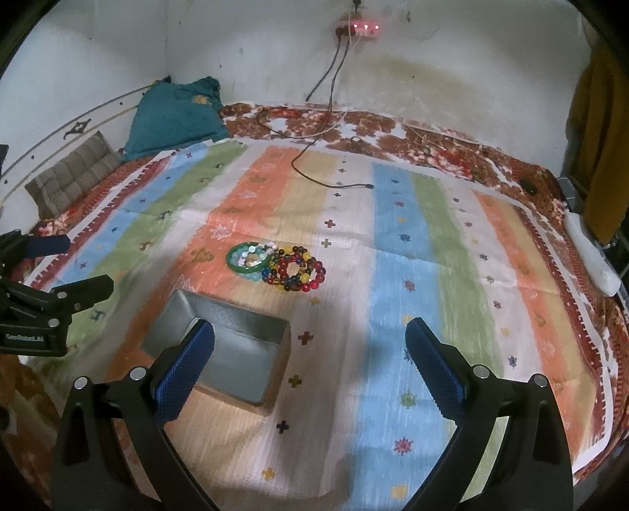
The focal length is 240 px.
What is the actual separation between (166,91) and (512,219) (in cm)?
143.4

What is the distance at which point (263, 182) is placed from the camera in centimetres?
52.6

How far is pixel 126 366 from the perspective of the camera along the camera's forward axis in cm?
21.1

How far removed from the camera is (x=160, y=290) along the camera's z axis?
0.299m

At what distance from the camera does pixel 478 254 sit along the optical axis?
41.6cm

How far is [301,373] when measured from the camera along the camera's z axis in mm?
251

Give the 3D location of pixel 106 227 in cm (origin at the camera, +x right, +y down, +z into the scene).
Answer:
(-46.6, -6.6, 39.3)

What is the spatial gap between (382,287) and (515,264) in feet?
1.190

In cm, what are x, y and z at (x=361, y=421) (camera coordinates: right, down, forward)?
(5.0, 17.5, 21.0)

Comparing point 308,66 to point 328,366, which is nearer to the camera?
point 328,366

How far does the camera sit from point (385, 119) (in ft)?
2.680

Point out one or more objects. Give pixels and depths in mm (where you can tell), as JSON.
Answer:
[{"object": "stained wall", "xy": [453, 58]}, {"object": "striped cloth", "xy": [393, 275], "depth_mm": 356}, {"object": "bed", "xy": [393, 130], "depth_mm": 790}, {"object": "power strip", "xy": [363, 28]}]

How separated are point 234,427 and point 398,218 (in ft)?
1.476

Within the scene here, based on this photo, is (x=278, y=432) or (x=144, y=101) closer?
(x=278, y=432)

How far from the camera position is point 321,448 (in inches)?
7.33

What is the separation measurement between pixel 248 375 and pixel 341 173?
505 millimetres

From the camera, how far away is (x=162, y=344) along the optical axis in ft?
0.714

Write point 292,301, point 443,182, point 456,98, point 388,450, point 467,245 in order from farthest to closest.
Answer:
1. point 456,98
2. point 443,182
3. point 467,245
4. point 292,301
5. point 388,450
